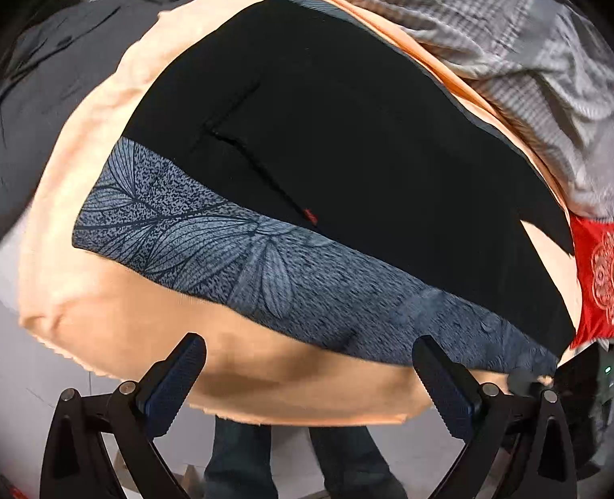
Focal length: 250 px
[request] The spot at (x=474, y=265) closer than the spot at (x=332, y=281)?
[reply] no
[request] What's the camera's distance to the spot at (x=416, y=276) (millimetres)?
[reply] 155 millimeters
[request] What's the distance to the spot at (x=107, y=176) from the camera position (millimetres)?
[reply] 102 millimeters
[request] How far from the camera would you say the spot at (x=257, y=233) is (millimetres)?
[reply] 130 millimeters
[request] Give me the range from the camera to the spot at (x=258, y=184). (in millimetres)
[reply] 127 millimeters
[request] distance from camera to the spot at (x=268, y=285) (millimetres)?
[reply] 132 millimeters
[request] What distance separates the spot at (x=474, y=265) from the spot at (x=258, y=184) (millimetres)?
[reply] 191 millimeters
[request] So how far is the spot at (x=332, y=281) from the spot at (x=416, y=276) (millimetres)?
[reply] 62 millimeters
